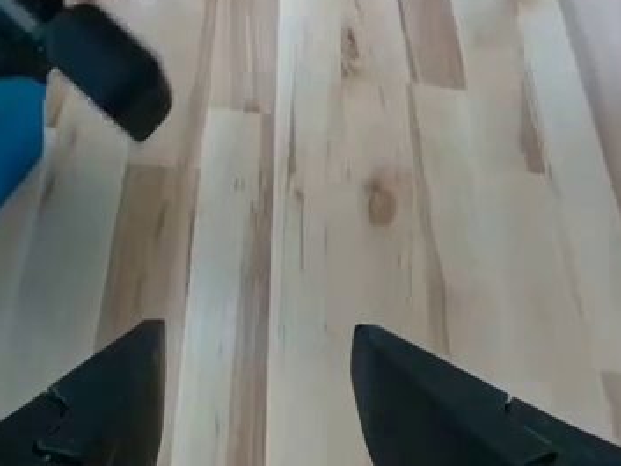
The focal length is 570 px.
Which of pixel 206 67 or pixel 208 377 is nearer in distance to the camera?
pixel 208 377

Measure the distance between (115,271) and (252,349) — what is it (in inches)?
3.37

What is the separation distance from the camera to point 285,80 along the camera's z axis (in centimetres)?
39.7

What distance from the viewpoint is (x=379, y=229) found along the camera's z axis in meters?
0.35

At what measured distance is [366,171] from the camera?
373 mm

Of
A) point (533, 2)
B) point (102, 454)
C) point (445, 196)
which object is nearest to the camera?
point (102, 454)

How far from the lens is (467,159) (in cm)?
39.8

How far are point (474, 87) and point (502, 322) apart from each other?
18.1 centimetres

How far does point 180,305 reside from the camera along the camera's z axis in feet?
0.98

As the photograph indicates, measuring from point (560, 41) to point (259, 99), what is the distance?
255 millimetres

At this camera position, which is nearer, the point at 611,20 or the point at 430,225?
the point at 430,225

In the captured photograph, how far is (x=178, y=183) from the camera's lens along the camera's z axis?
33.6cm

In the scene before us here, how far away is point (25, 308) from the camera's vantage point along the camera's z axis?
27.7cm

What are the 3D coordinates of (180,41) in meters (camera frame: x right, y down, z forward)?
(-0.091, -0.134, 0.393)

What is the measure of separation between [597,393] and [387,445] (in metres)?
0.28

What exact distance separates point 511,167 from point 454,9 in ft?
0.50

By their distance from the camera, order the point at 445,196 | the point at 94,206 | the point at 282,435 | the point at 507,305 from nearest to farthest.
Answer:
the point at 282,435, the point at 94,206, the point at 507,305, the point at 445,196

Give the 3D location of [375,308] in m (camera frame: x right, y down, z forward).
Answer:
(0.035, 0.043, 0.327)

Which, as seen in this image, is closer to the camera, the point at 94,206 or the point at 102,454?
the point at 102,454

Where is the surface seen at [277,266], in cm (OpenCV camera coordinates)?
(-2.0, 1.9, 32.5)

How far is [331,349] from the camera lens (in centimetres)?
30.8

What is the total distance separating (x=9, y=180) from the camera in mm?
293

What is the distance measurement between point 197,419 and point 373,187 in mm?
180
